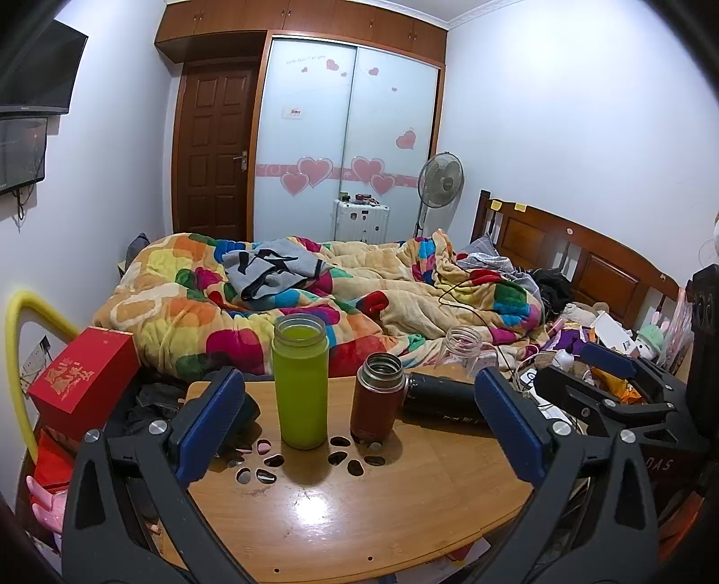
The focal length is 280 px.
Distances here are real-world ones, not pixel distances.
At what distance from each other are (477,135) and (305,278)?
1.73m

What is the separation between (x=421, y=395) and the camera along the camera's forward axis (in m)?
0.38

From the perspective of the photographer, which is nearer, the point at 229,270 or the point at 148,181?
the point at 229,270

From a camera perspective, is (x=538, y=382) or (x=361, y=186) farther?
(x=361, y=186)

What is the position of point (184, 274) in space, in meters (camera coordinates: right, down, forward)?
(-0.650, -0.058, 0.875)

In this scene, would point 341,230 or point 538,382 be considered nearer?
point 538,382

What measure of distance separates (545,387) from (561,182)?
5.004 ft

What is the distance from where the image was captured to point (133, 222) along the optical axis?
1.60 meters

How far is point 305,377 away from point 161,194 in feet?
9.38

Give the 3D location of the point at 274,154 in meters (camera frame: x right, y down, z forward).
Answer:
(-0.680, -1.082, 1.944)

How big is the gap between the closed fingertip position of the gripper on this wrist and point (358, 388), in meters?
0.21

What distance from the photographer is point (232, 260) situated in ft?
2.93

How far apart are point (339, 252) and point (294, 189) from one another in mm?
1112

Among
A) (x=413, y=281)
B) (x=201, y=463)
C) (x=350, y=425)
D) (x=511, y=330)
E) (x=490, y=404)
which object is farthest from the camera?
(x=413, y=281)

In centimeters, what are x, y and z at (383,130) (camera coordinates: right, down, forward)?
(19.5, -136.0, 206.8)

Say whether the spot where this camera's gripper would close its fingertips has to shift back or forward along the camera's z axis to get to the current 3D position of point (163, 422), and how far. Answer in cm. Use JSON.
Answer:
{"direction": "back", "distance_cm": 6.5}

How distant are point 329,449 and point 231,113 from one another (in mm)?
2899

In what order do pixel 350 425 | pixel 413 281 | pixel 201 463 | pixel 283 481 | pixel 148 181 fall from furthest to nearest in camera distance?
pixel 148 181, pixel 413 281, pixel 350 425, pixel 283 481, pixel 201 463

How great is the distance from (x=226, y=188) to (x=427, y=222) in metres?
2.01

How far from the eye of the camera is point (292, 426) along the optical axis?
0.31 metres

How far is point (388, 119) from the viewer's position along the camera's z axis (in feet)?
6.66

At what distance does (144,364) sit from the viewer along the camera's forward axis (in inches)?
19.70

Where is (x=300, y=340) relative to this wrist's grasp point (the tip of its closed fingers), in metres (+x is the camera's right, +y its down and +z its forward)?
(-0.059, 0.015, 0.136)

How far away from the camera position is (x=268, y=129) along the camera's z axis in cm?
183.0

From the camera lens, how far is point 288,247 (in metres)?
1.03

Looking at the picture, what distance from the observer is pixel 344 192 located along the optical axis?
2.03 metres

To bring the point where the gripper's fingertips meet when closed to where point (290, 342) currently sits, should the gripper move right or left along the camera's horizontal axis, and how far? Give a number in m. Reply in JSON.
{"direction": "left", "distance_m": 0.068}
